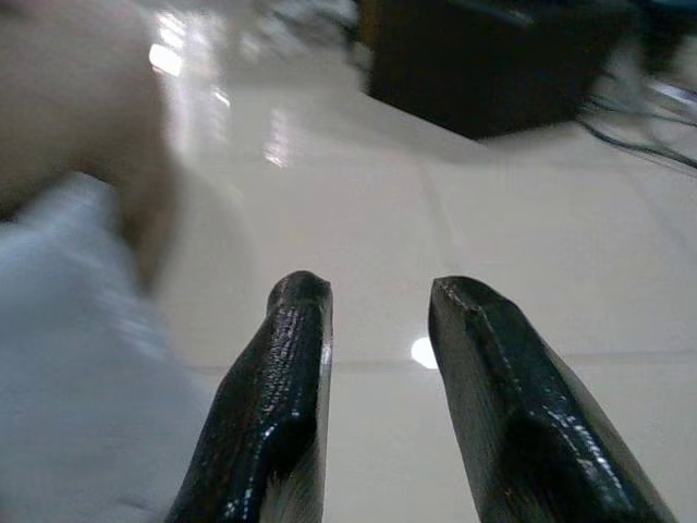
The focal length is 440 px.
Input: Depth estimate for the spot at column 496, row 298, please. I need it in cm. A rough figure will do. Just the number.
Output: 8
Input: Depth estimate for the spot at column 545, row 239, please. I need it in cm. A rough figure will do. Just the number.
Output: 91
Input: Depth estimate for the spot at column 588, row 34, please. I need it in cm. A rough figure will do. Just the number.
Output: 100
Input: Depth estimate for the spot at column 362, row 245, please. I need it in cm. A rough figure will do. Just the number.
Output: 87
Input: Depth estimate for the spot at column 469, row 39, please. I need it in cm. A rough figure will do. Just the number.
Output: 98
